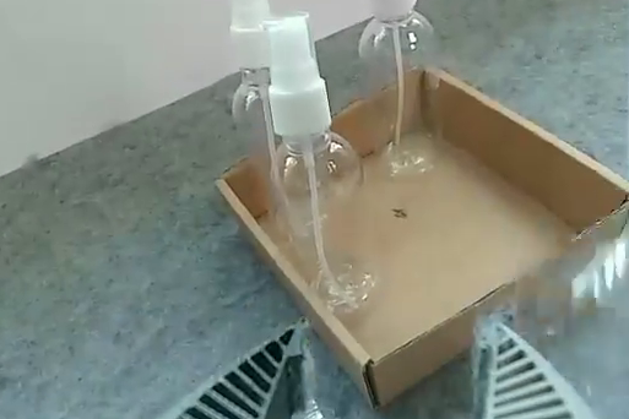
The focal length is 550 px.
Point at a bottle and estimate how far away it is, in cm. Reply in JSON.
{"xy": [319, 166], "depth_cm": 23.0}
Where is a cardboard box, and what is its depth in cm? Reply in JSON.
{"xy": [508, 197], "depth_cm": 31.7}
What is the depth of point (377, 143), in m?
0.354
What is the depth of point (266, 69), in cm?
25.6
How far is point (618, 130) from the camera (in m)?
0.337
